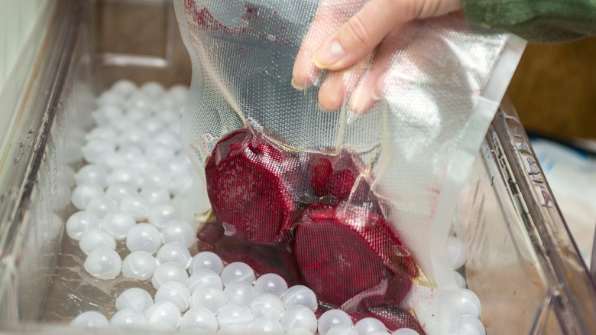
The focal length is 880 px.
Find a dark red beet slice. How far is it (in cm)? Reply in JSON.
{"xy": [346, 253], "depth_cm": 47.9}
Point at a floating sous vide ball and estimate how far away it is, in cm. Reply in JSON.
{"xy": [90, 320], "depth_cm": 45.0}
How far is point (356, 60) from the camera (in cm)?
45.8
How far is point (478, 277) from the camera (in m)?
0.526
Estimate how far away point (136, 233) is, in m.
0.519
